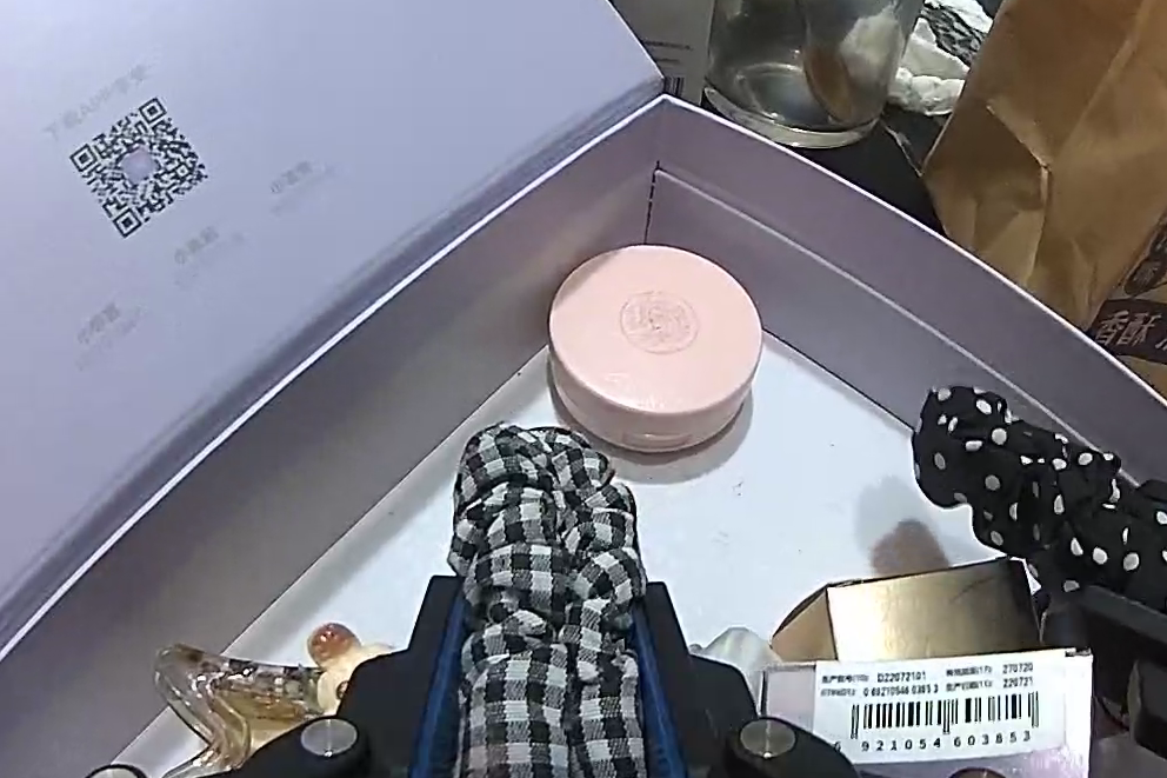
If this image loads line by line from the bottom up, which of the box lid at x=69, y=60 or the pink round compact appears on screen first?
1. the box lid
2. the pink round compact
2. the pink round compact
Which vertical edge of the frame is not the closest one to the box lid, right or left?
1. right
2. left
1. right
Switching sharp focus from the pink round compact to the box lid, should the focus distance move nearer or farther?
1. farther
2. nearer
2. nearer
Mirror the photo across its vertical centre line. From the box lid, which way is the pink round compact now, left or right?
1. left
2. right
1. left
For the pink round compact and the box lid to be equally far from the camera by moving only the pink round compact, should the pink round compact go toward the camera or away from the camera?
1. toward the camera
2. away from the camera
1. toward the camera
